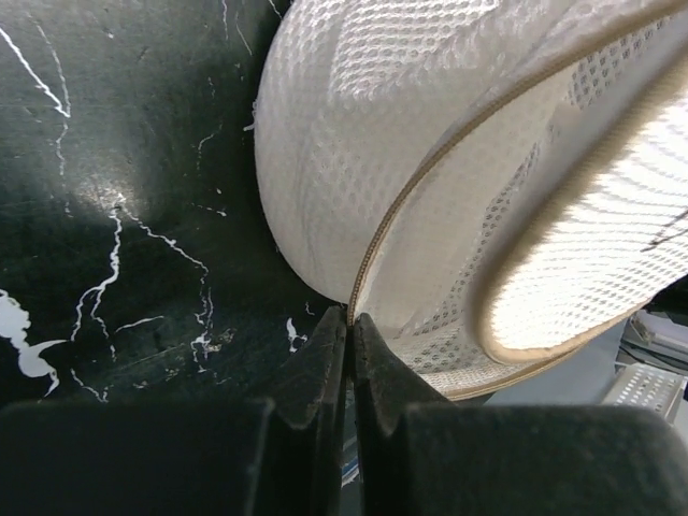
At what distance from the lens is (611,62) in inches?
3.53

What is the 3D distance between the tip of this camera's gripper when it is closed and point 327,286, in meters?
0.032

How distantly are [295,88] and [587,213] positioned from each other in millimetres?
98

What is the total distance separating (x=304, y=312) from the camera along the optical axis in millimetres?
217

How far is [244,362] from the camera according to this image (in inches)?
7.87

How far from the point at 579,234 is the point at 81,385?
15.8cm

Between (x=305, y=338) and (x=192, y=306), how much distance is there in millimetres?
64

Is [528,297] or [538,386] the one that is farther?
[538,386]

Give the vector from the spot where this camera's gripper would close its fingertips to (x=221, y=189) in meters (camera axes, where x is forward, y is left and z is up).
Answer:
(0.023, 0.046, 0.044)

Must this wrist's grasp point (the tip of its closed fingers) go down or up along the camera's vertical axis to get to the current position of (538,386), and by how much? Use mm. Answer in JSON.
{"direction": "down", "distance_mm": 119}

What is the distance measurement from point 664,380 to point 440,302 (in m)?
0.783

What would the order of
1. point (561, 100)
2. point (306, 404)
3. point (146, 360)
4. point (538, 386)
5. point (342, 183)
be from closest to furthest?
point (306, 404), point (561, 100), point (342, 183), point (146, 360), point (538, 386)

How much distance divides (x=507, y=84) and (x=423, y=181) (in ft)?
0.103

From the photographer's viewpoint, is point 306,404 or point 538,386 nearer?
point 306,404

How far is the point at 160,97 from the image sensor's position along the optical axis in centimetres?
14.9

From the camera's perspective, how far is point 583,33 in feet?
0.305

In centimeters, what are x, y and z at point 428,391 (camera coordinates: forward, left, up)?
(8.2, -1.5, -2.4)

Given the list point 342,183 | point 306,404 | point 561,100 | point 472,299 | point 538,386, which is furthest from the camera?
point 538,386

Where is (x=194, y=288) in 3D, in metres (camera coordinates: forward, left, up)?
(0.174, 0.056, -0.011)

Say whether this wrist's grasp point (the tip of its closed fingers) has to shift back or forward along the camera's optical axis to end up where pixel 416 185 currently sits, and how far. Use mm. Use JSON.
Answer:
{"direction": "back", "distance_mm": 25}

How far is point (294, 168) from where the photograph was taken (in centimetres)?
15.8

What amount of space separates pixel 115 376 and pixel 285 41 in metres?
0.129

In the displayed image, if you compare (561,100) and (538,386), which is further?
(538,386)

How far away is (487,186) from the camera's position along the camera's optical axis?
0.375 feet

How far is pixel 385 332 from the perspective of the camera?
0.478 feet

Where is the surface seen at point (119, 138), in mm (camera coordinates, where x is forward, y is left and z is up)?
(144, 69, 37)

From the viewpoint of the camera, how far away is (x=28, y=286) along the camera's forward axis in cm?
13.6
